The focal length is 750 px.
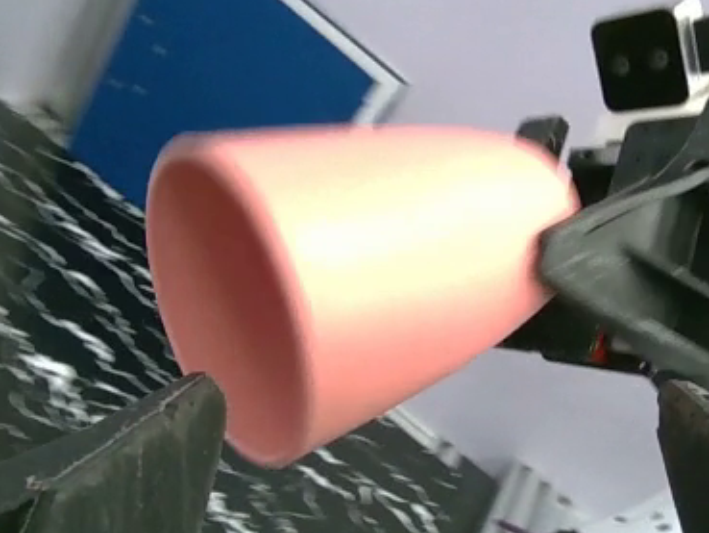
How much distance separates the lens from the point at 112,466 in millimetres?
103

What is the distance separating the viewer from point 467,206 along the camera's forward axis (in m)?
0.175

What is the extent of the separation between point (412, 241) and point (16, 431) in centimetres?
50.9

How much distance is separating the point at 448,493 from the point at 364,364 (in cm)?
67.1

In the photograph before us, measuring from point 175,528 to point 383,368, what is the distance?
52mm

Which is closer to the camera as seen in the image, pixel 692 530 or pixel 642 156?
pixel 692 530

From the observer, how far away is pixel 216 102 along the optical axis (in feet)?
2.737

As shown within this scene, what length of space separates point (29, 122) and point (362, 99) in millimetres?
413

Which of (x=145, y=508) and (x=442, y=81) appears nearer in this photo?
(x=145, y=508)

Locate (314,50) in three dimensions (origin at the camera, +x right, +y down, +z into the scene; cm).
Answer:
(-3.8, -21.6, 77.4)

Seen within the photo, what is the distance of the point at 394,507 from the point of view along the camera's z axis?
72.1 cm

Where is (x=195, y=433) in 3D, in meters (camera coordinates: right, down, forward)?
(-0.028, 0.030, 0.136)

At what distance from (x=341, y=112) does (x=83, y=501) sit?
2.314 ft

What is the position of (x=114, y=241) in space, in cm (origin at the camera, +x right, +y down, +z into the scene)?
(-24.9, -2.5, 82.6)

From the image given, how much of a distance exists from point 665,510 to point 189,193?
0.502 metres

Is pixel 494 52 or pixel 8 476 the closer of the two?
pixel 8 476

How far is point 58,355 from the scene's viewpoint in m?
0.659

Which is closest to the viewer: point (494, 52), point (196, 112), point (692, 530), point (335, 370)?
point (692, 530)

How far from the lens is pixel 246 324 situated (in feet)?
0.582

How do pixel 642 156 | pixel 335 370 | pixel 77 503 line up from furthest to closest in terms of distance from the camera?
pixel 642 156 → pixel 335 370 → pixel 77 503

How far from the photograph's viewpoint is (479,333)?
7.08 inches

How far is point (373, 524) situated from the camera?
686mm

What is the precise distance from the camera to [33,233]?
76.7cm
